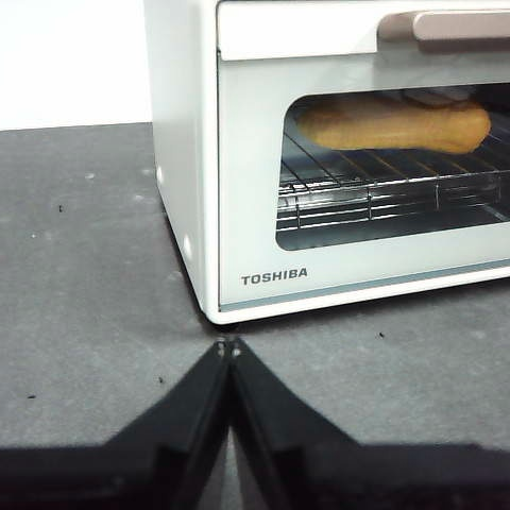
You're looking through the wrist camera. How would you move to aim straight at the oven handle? Right: 120 millimetres and up: 91 millimetres
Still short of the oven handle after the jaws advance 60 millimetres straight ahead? Yep
